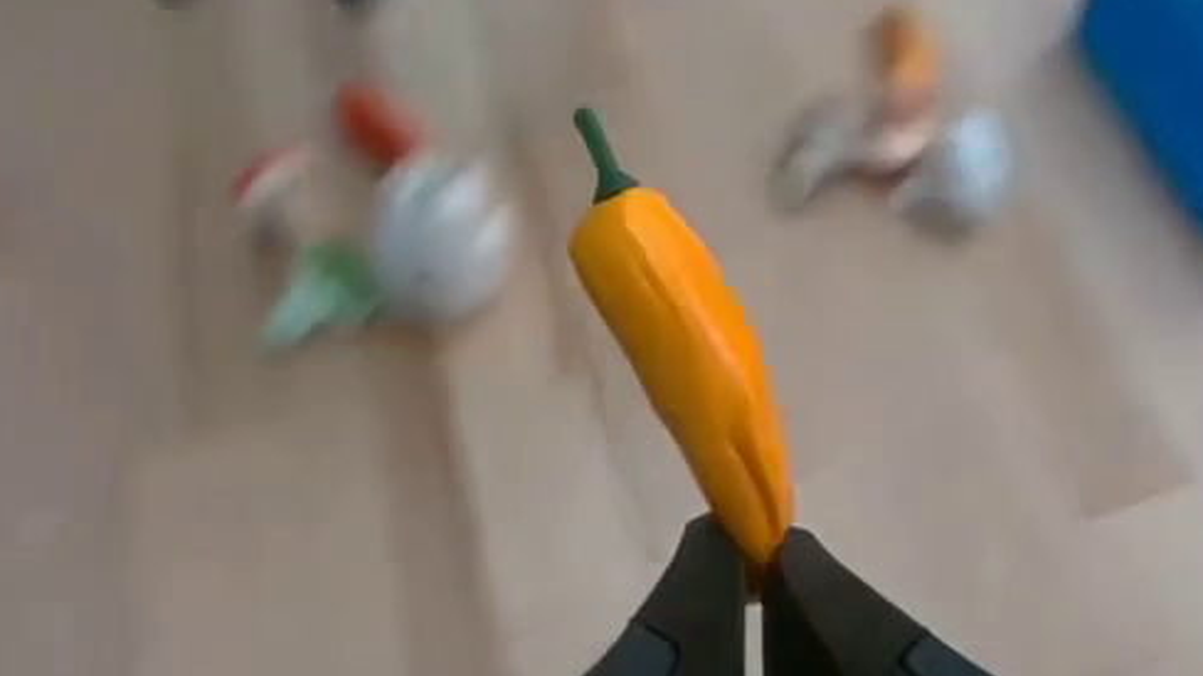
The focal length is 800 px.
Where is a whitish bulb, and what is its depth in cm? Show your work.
Position in the image: (442, 228)
Opposite edges: (431, 321), (451, 164)
Size in pixels = √((451 − 431)² + (321 − 164)²) = 158 px
True size ≈ 4.8 cm
Depth = focal length × true size ÷ size in pixels = 800 × 4.8 ÷ 158 = 24.3 cm
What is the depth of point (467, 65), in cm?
31.1
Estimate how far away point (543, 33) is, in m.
0.323
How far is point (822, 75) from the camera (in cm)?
33.2
